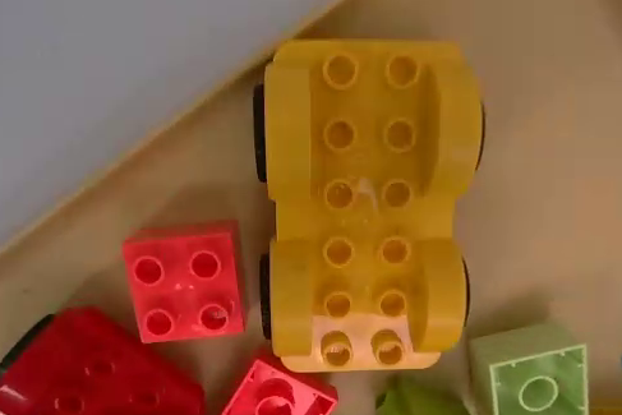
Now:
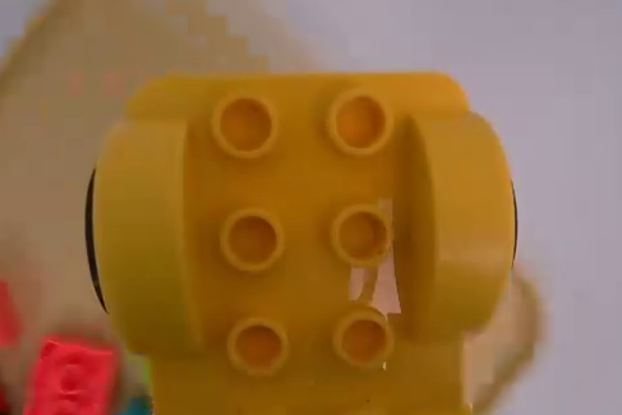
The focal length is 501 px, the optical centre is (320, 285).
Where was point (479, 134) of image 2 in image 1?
moved
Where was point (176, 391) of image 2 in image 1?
moved
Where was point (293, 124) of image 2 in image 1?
moved
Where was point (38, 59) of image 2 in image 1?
[346, 4]
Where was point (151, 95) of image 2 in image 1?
moved
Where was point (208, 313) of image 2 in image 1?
moved
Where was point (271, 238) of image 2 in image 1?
moved
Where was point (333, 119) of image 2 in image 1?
moved
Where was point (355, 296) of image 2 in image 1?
moved
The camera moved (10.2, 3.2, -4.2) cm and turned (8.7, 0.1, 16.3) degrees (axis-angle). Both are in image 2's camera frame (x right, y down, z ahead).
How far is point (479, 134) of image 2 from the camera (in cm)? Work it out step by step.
Match in image 1: it moved, so can't triangulate
Depth ≈ 7.2 cm
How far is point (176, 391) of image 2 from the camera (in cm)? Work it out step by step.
Match in image 1: it moved, so can't triangulate
Depth ≈ 7.9 cm
